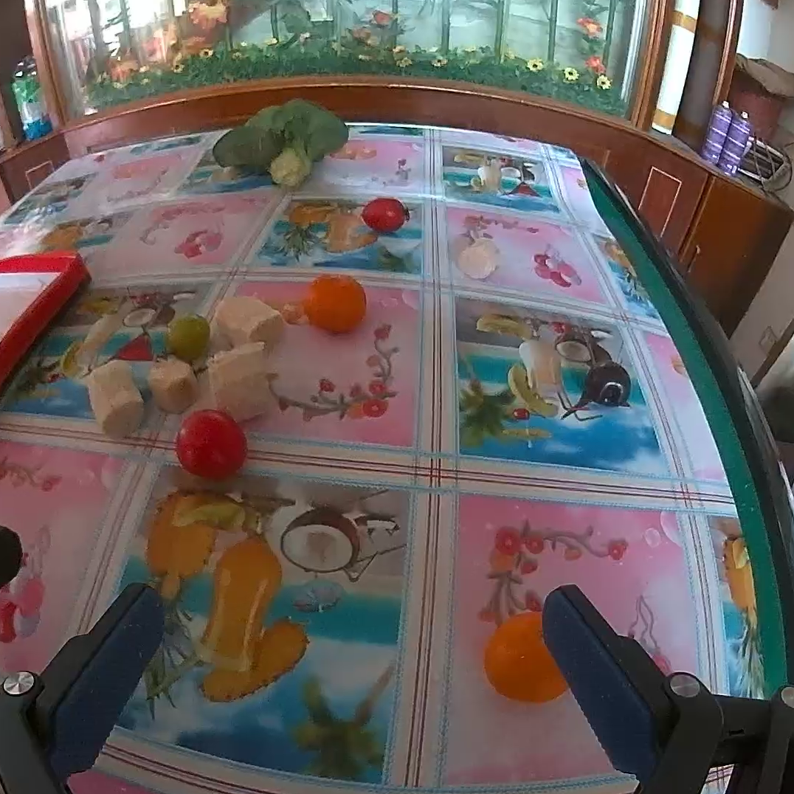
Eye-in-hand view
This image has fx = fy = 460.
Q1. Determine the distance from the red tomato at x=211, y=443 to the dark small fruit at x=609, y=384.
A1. 20.3 centimeters

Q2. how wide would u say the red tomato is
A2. 3.3 centimeters

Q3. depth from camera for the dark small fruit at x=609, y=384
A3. 21.4 centimeters

